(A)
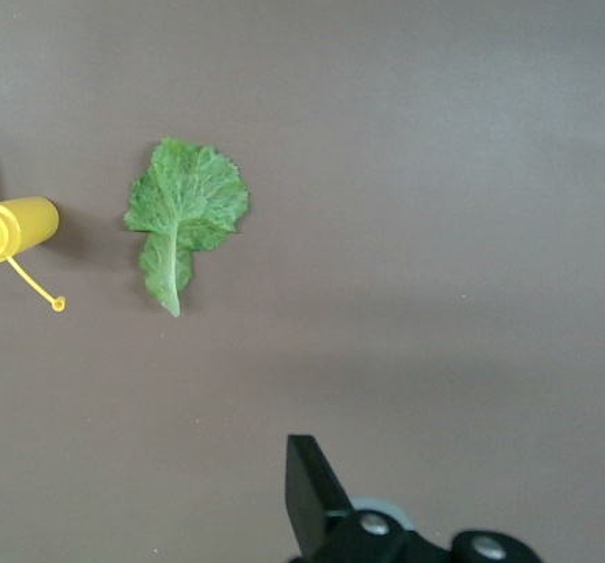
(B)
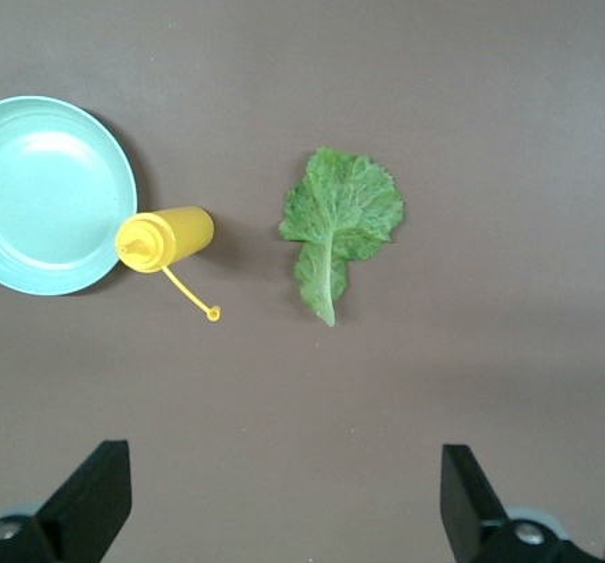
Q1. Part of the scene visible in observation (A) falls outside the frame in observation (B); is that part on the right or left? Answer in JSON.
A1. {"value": "right"}

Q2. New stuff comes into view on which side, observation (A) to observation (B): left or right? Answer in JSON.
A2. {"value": "left"}

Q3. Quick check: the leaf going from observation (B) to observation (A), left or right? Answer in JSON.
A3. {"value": "left"}

